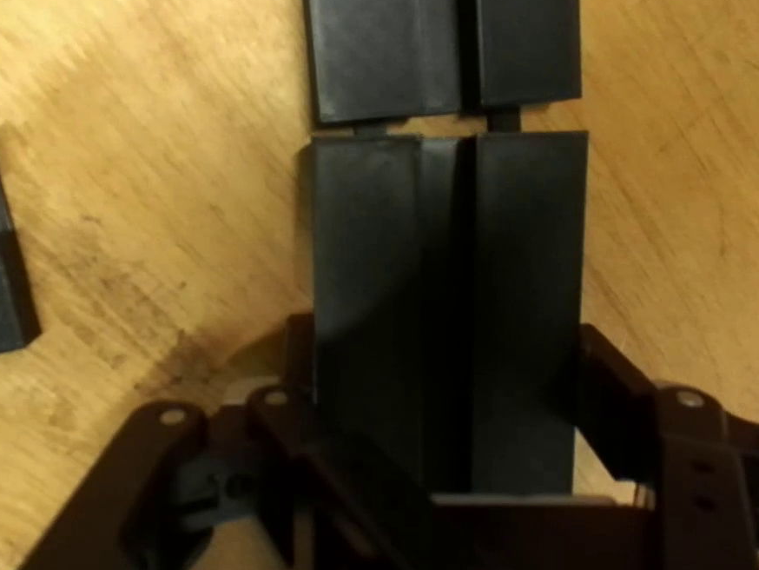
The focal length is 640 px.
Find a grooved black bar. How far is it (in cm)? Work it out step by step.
Position in the image: (531, 166)
Edge pixels: (474, 310), (578, 314)
Apparent span = sqrt((578 - 474)^2 + (314 - 310)^2) = 104 px
True span ≈ 2.5 cm
Distance from the camera = focal length * true span / apparent span = 640 * 2.5 / 104 = 15.4 cm
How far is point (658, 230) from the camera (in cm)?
17.8
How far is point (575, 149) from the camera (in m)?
0.143
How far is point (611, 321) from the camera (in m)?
0.180
